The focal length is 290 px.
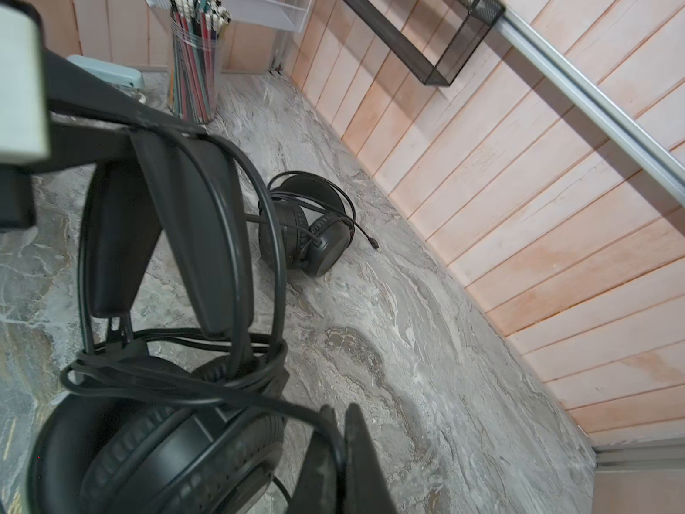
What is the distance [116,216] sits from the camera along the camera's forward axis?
18.7cm

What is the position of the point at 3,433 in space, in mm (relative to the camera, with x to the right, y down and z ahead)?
(-305, 149, 260)

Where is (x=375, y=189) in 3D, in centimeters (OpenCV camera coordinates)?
(8.0, -15.8, 72.6)

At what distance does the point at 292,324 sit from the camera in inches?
17.37

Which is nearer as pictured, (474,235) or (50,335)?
(50,335)

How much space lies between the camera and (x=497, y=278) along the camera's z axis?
0.668m

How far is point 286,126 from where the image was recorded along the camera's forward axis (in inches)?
27.16

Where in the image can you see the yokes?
(132, 350)

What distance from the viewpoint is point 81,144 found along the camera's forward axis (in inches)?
4.97

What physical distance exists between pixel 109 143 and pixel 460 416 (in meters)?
0.565

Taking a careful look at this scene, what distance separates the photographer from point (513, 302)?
0.664 m

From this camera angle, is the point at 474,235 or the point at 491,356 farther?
the point at 474,235

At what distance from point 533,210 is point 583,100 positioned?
190mm

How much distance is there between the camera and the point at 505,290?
0.665 meters

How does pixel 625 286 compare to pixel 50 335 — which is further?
pixel 625 286

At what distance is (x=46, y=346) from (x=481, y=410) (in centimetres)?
62.3

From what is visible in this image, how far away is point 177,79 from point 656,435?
108.0cm

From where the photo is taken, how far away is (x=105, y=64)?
47.2 centimetres
